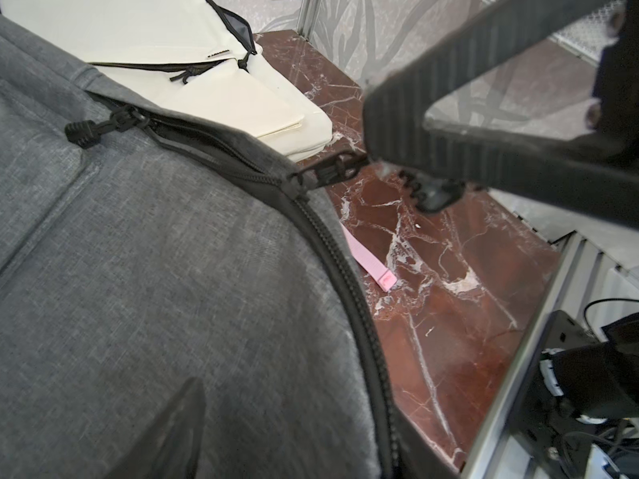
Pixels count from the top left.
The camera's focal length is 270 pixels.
Input: how to center the jaws on the zipper slider located at (83,132)? left or right, up or down, how much
Report lengths in centimeters. Use signs: + is right and down.
Output: [-11.2, -7.0]
Input: how to center the jaws on the black toothed zipper located at (157,123)? left or right, up or down, how much
Report lengths in centimeters. Positive means right and down.
Output: [-7.0, -7.3]
Input: how far is the zipper slider located at (83,132) in front of gripper along the direction its pointing
Report lengths in centimeters.
Output: 10.0
Input: Forward distance along the gripper's pointing direction, fingertips to the black toothed zipper located at (157,123)? Report lengths in centimeters.
Output: 10.4
